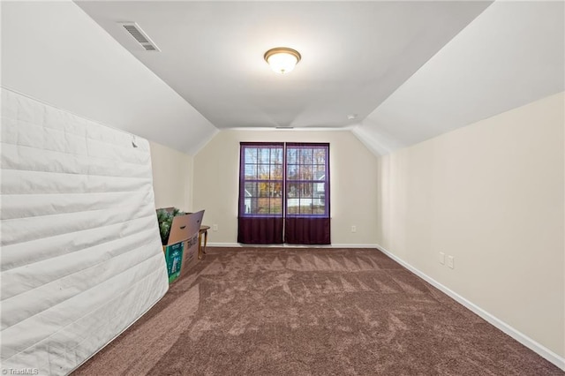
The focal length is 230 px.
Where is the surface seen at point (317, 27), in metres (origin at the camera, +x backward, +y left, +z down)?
(-1.59, -0.24, -1.13)

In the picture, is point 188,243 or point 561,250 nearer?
point 561,250

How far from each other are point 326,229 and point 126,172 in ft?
11.1

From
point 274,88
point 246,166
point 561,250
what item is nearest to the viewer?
point 561,250

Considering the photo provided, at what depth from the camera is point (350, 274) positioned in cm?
309

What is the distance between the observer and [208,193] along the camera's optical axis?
4504mm

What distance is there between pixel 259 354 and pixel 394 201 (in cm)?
317

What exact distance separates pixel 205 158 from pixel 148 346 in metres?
3.42

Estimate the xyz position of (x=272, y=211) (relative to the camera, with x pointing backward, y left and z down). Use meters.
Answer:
(-4.43, 0.20, 0.46)

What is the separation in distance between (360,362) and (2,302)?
2.09 meters

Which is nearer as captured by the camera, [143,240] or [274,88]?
[143,240]

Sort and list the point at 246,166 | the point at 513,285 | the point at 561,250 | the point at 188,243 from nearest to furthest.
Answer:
1. the point at 561,250
2. the point at 513,285
3. the point at 188,243
4. the point at 246,166

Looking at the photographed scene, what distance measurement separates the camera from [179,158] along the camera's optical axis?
159 inches

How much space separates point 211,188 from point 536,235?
436 centimetres

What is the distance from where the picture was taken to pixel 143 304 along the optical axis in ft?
6.77

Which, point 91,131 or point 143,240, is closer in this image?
point 91,131

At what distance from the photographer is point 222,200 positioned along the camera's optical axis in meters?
4.49

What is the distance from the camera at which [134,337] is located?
1730mm

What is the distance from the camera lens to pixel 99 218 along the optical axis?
5.89 feet

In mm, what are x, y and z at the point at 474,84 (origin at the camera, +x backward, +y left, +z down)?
(-1852, -1572, -849)

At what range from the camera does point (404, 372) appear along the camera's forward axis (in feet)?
4.71

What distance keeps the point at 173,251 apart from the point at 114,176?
47.1 inches

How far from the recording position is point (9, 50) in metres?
1.33
